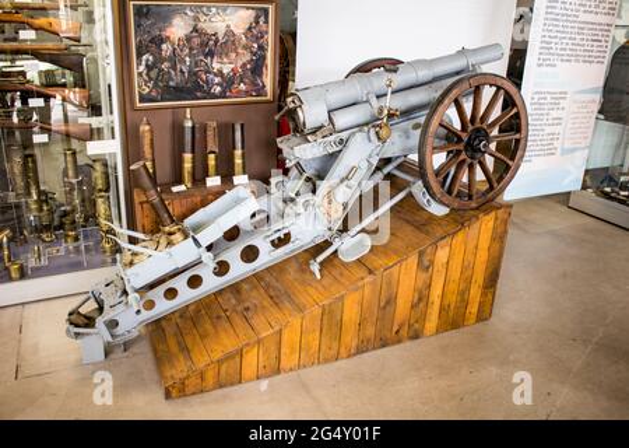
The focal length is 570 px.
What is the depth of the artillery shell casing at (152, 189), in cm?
287.1
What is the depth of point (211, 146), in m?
3.639
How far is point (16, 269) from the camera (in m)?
3.635
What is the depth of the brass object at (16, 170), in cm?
361.9
